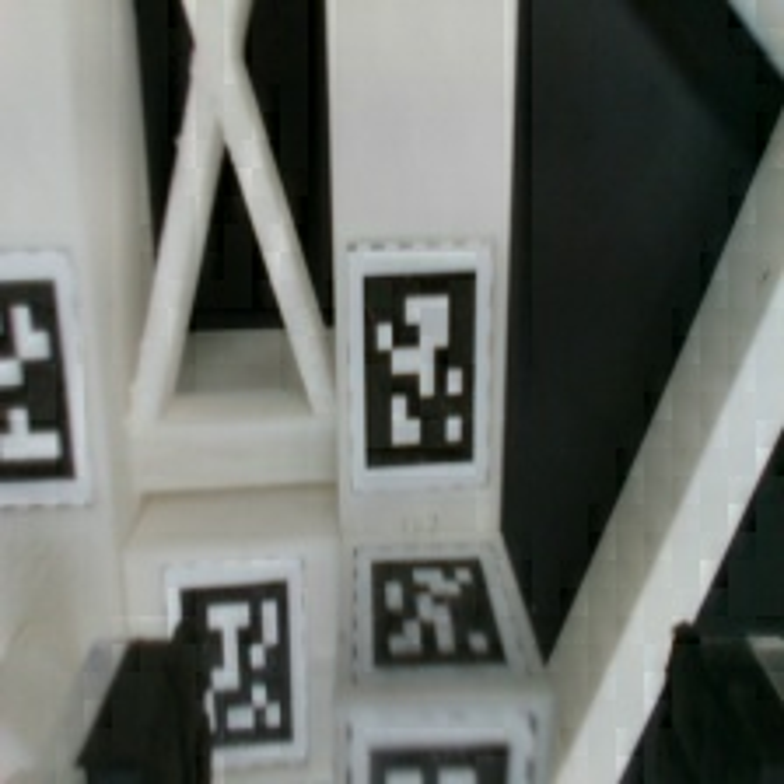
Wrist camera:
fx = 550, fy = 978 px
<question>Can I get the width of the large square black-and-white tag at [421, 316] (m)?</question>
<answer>0.024 m</answer>
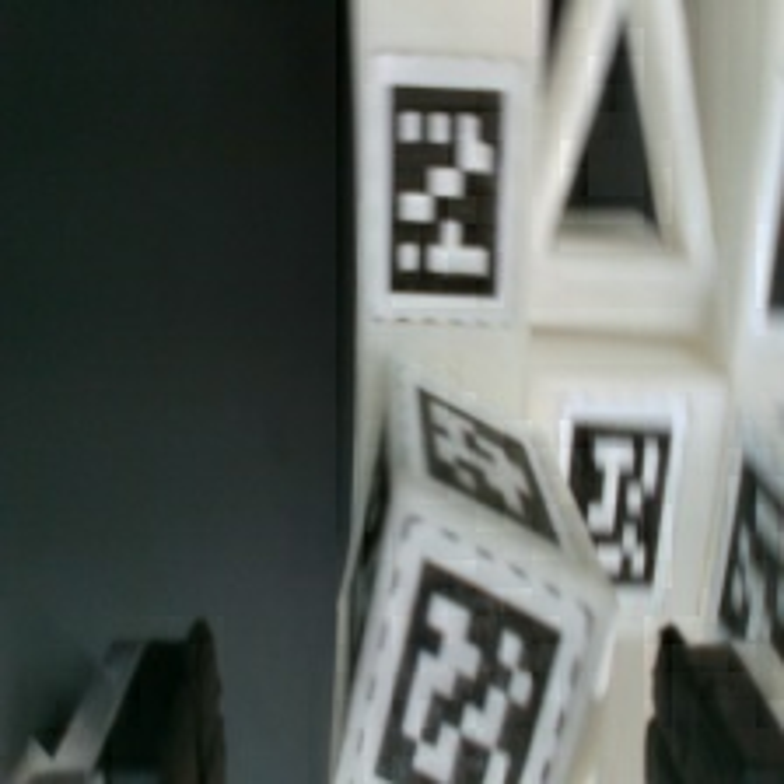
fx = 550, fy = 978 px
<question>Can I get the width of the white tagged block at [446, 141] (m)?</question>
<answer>0.028 m</answer>
